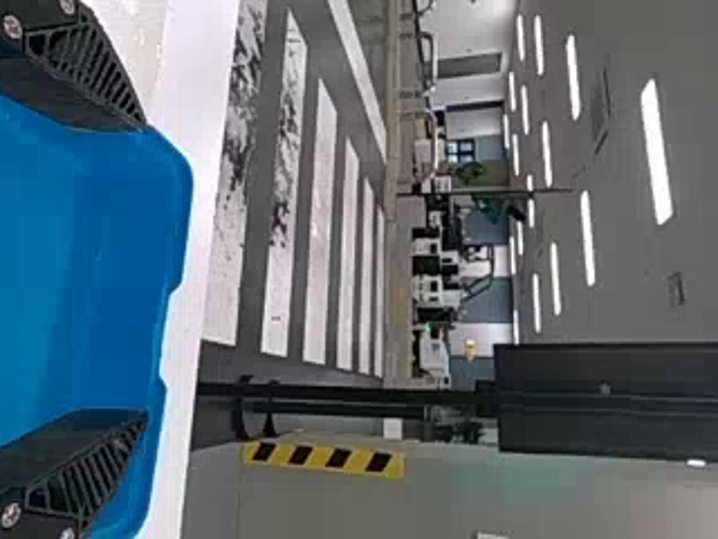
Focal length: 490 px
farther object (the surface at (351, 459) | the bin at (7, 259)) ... surface at (351, 459)
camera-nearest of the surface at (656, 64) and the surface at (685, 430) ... surface at (685, 430)
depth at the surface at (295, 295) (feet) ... 10.3
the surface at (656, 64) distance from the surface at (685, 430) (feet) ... 12.4
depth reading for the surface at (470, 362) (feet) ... 24.7
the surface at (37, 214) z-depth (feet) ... 1.2
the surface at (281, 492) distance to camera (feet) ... 7.5
